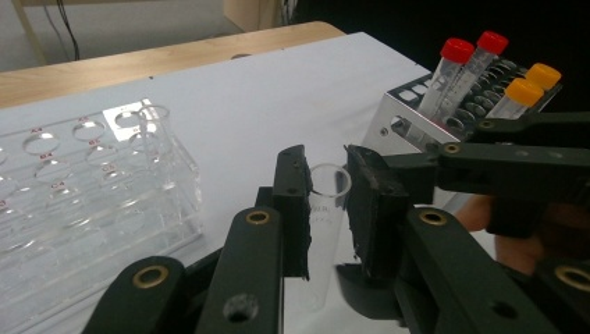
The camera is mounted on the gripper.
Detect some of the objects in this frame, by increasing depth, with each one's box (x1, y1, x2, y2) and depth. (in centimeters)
clear acrylic tube rack: [0, 99, 202, 333]; 15.0 cm
metal test tube rack: [362, 57, 562, 209]; 29.3 cm

